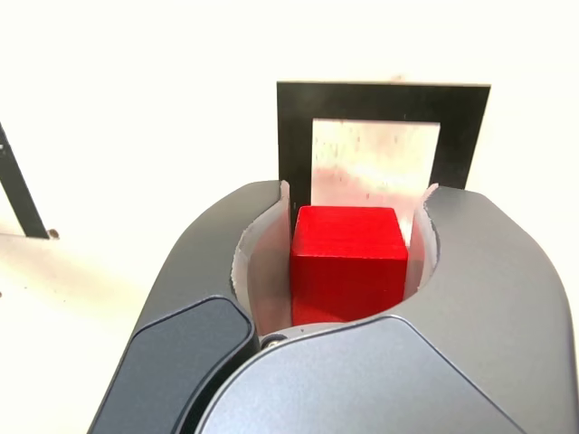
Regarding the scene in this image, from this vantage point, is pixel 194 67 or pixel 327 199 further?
pixel 327 199

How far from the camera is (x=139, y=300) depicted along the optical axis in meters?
0.267

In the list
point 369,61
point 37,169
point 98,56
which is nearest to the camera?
point 369,61

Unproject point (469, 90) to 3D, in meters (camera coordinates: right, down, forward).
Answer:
(0.083, -0.057, 0.159)

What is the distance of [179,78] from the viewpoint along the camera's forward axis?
0.179 m

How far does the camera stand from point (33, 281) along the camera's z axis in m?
0.278

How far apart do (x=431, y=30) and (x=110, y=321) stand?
296 millimetres

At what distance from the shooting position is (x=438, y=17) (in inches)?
5.81

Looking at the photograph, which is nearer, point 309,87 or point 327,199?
point 309,87

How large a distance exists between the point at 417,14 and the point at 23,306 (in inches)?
14.01

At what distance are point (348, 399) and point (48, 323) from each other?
0.336 m

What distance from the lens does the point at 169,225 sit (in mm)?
227

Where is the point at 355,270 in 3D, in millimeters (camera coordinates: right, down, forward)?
(23, 18, 117)

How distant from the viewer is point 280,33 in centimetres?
16.1

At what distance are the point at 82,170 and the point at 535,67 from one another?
24.5 centimetres

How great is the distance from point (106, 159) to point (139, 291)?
10.3cm

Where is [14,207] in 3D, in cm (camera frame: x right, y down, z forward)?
(-18.9, -0.7, 24.3)

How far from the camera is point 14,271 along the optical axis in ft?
0.906

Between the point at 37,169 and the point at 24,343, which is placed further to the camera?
the point at 24,343

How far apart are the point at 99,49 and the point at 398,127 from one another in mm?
156

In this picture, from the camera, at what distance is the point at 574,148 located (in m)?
0.163

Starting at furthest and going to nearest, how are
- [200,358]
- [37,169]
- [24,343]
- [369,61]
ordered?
[24,343], [37,169], [369,61], [200,358]

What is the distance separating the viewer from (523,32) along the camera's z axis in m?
0.145
